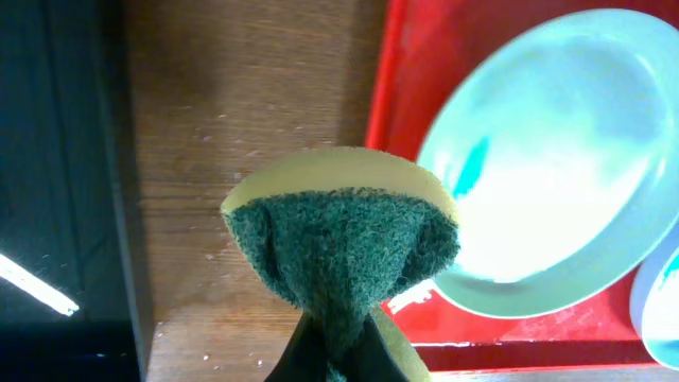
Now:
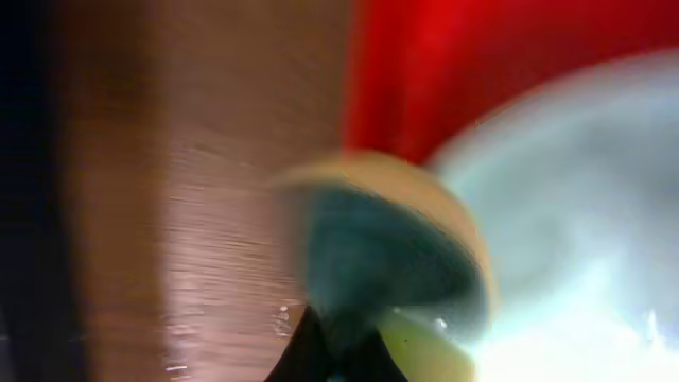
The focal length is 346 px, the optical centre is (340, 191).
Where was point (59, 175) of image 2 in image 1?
[114, 58]
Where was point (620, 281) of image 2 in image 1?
[524, 129]
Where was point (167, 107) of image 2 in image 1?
out of view
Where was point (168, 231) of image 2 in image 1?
[222, 109]
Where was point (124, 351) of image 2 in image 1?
[174, 220]
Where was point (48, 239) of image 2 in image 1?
[98, 120]
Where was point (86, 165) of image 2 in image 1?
[143, 48]
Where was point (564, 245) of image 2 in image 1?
[498, 107]
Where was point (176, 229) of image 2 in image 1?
[230, 106]
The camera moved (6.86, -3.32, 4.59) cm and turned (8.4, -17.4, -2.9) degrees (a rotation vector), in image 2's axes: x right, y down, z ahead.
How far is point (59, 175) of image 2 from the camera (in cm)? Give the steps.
Same point in image 1: (114, 58)
Lens distortion: small
With the camera's turn undone = (114, 58) rotated by (-8.4, 17.4, 2.9) degrees = (253, 120)
Parallax in x = 253 - 59 = 194 px
Pixels from centre = 253 - 340 = -87 px
Depth = (focal length * move right - pixels from centre * move ahead) / parallax = (346 * 6.86 - (-87) * 4.59) / 194 = (2373.56 - (-399.33)) / 194 = 2772.89 / 194 = 14.3 cm
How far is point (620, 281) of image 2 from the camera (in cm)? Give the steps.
Same point in image 1: (524, 129)
Lens distortion: small
With the camera's turn undone = (524, 129) rotated by (-8.4, 17.4, 2.9) degrees = (689, 186)
Parallax in y = 186 - 281 = -95 px
Pixels from centre = 186 - 191 = -5 px
Depth = (focal length * move down - pixels from centre * move ahead) / parallax = (346 * (-3.32) - (-5) * 4.59) / (-95) = (-1148.72 - (-22.95)) / (-95) = -1125.77 / (-95) = 11.9 cm
